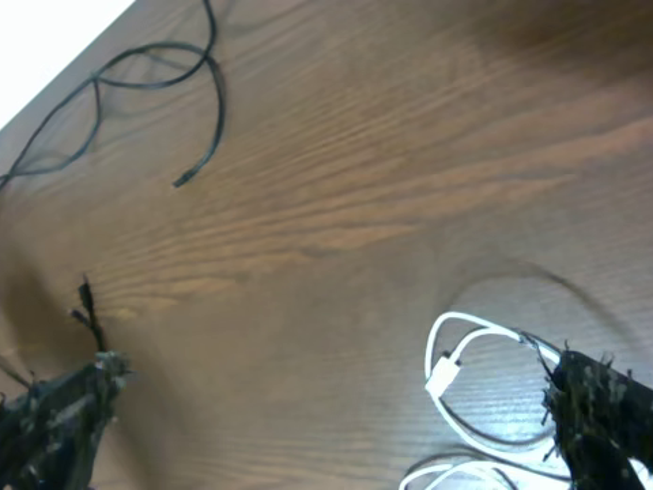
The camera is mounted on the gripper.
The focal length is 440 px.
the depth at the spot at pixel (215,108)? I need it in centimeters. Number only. 43.0
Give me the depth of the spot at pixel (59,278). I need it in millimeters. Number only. 589
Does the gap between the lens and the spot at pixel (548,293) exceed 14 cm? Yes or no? Yes
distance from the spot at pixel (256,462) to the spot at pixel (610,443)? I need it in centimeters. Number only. 38.1
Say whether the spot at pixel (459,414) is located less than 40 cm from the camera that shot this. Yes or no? Yes
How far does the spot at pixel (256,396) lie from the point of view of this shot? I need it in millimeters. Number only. 403
